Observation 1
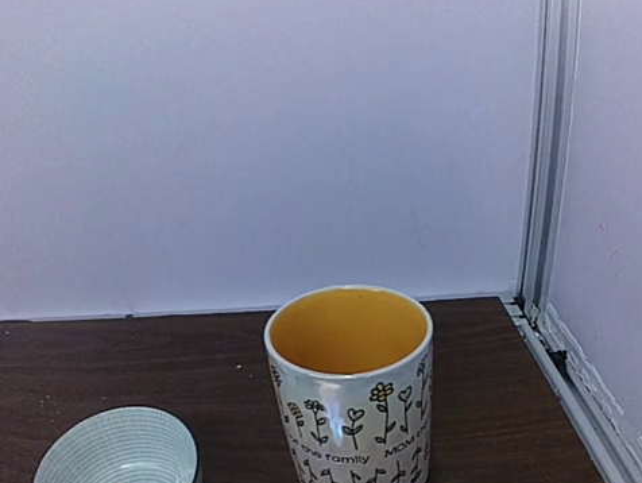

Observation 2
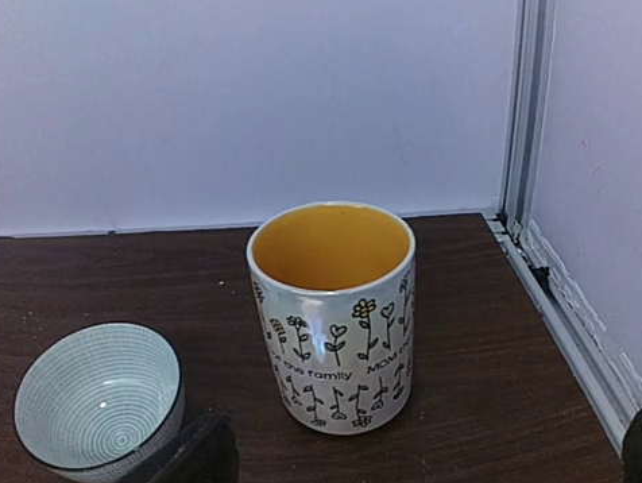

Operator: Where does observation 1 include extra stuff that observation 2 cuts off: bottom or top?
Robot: Top.
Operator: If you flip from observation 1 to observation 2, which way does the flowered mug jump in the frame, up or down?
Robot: Up.
